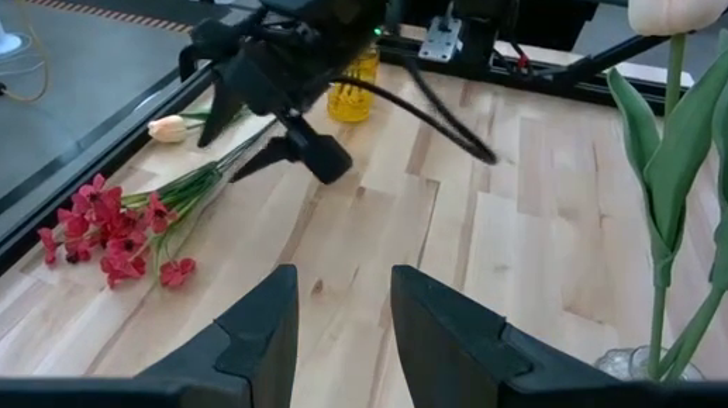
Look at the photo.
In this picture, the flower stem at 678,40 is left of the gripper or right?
Right.
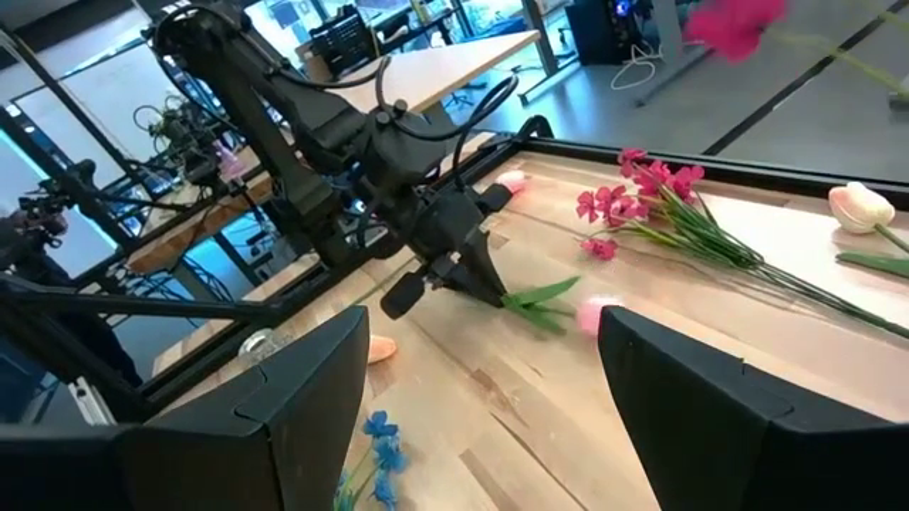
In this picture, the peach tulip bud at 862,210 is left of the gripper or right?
Right.
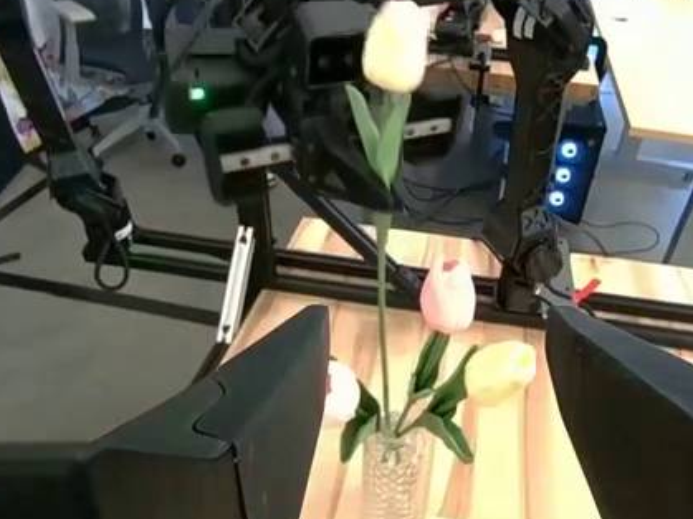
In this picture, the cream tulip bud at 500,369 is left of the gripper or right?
Right.
